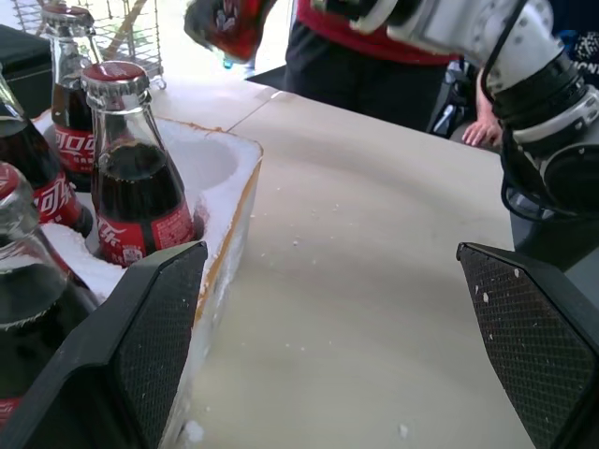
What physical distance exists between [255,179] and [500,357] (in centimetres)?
23.1

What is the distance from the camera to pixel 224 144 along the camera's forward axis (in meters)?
0.291

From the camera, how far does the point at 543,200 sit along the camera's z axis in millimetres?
313

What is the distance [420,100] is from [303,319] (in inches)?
27.43

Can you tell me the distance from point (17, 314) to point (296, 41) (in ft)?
2.895

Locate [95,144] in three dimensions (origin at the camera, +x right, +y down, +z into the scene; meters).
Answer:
(-0.100, -0.040, 0.180)

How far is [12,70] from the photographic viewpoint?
14.48 inches

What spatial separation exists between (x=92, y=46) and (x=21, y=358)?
20.8 centimetres

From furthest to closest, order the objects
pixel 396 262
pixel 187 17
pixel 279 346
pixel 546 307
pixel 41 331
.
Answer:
pixel 396 262, pixel 279 346, pixel 187 17, pixel 41 331, pixel 546 307

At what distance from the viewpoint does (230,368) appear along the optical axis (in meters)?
0.258

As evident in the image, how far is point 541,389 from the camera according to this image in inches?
2.69

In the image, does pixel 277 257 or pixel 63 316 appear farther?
pixel 277 257

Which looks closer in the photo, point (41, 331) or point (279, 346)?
point (41, 331)

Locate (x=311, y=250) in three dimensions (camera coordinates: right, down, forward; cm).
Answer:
(1.1, 2.4, 36.1)

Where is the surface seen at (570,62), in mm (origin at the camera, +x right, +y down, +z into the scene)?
(195, -119, 263)

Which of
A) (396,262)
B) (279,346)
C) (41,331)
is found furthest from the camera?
(396,262)

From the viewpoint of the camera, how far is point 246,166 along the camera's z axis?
27.3 cm

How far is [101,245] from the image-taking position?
0.691 feet

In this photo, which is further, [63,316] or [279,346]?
[279,346]

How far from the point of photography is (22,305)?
113 millimetres

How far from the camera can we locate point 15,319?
112mm

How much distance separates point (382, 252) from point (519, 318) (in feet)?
0.995

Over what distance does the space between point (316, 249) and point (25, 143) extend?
24.5 centimetres
